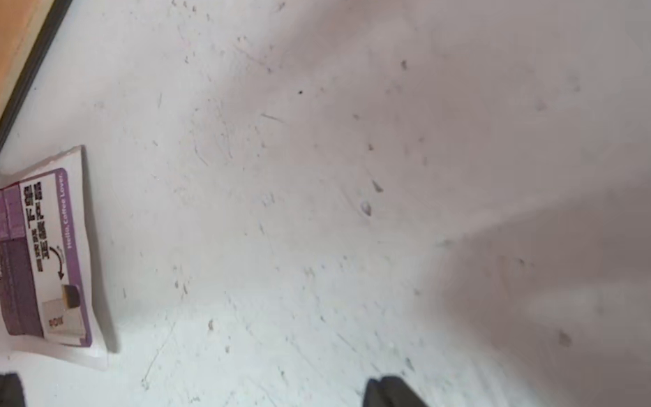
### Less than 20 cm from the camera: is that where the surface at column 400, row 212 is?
Yes.

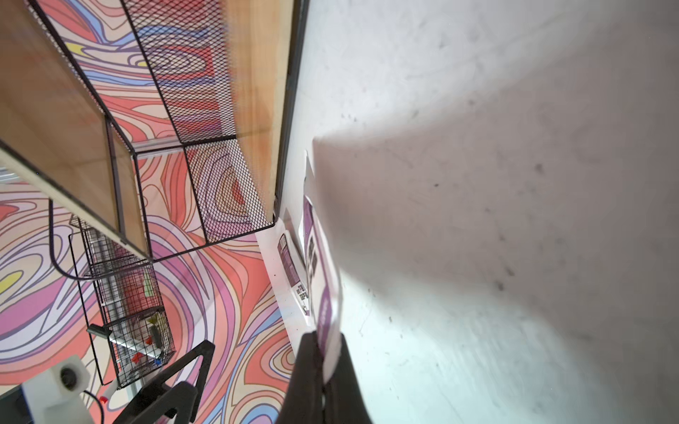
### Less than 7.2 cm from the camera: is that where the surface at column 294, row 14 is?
No.

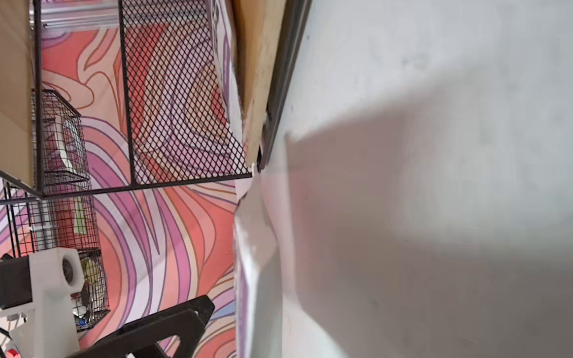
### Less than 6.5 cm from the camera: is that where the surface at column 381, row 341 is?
No.

